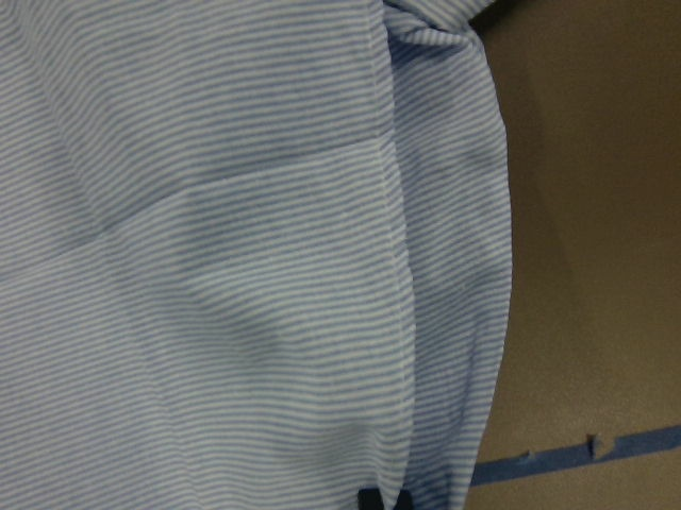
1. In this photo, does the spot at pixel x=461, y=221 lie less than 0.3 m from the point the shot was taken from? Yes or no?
yes
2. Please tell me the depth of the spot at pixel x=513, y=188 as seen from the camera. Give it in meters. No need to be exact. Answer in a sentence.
Along the camera's viewing axis, the spot at pixel x=513, y=188 is 0.18 m out.
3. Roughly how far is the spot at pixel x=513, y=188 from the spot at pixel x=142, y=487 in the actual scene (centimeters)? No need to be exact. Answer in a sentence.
The spot at pixel x=513, y=188 and the spot at pixel x=142, y=487 are 18 cm apart.
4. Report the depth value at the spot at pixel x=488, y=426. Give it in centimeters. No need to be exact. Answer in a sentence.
Looking through the camera, the spot at pixel x=488, y=426 is about 20 cm away.
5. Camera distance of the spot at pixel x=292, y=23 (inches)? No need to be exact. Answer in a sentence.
The z-distance from the camera to the spot at pixel x=292, y=23 is 6 in.
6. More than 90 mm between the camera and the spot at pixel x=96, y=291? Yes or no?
yes
